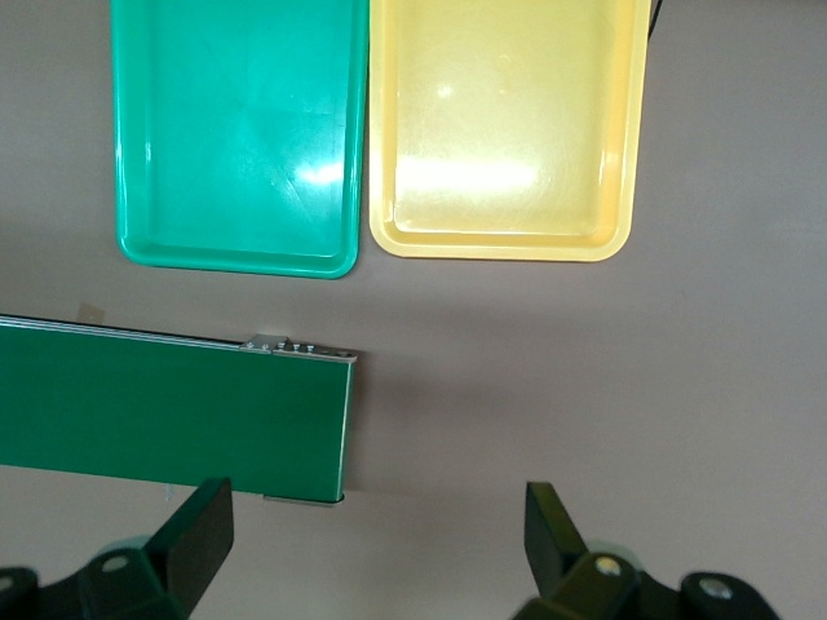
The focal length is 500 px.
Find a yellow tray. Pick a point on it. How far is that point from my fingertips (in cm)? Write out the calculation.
Where the fingertips would meet: at (383, 494), depth ≈ 16.4 cm
Yellow tray: at (507, 100), depth ≈ 51.0 cm
Forward = object depth - fingertip depth = 51.0 - 16.4 = 34.6 cm
Right of the fingertips ≈ 10.3 cm
Down from the fingertips ≈ -27.7 cm
Distance = √(forward² + right² + down²) = √(34.6² + 10.3² + (-27.7)²) = 45.5 cm
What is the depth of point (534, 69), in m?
0.50
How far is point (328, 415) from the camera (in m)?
0.50
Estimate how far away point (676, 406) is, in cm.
55.7
